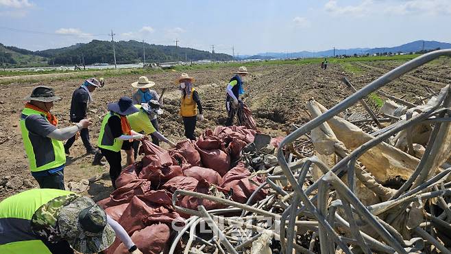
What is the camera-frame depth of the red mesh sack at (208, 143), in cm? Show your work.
Edges: (195, 142), (223, 142)
Physical size parallel to the image plane ≈ 35.2 cm
Apparent size = 223 - 195 = 28 px
Focal length ≈ 320 px
Distance from the camera = focal length * physical size / apparent size = 320 * 35.2 / 28 = 402.3 cm
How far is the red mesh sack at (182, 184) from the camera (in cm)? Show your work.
Edges: (162, 185), (198, 182)
Physical size parallel to the image plane ≈ 35.9 cm
Apparent size = sqrt((198 - 162)^2 + (185 - 182)^2) = 36 px
Distance from the camera = focal length * physical size / apparent size = 320 * 35.9 / 36 = 319.1 cm
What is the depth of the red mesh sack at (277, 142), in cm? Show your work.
Edges: (271, 139), (283, 139)
Physical size parallel to the image plane ≈ 17.7 cm
Apparent size = 283 - 271 = 12 px
Distance from the camera = focal length * physical size / apparent size = 320 * 17.7 / 12 = 472.0 cm
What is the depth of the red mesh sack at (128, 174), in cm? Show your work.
Edges: (140, 161), (116, 188)
Physical size parallel to the image plane ≈ 38.6 cm
Apparent size = sqrt((140 - 116)^2 + (188 - 161)^2) = 36 px
Distance from the camera = focal length * physical size / apparent size = 320 * 38.6 / 36 = 343.1 cm
